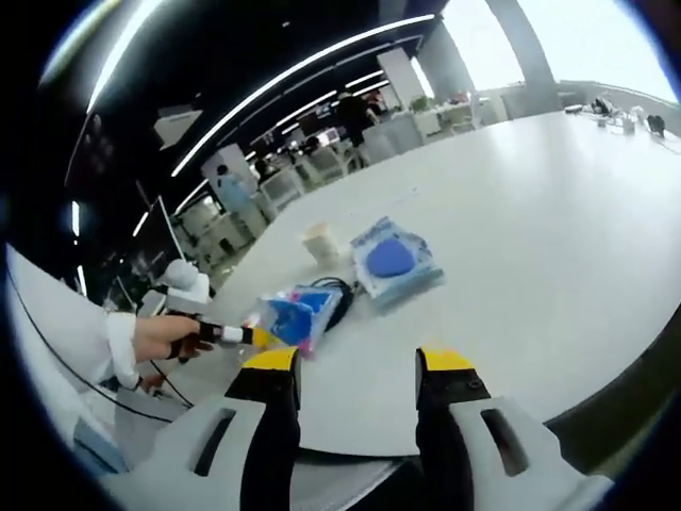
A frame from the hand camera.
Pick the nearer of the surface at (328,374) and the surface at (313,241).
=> the surface at (328,374)
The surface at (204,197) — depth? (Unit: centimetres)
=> around 447.1 cm
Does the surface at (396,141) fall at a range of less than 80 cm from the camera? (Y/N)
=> N
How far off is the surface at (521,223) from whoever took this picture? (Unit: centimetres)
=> around 30.2 cm
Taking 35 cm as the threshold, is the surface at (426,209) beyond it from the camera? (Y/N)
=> Y
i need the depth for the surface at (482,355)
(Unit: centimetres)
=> around 18.5 cm
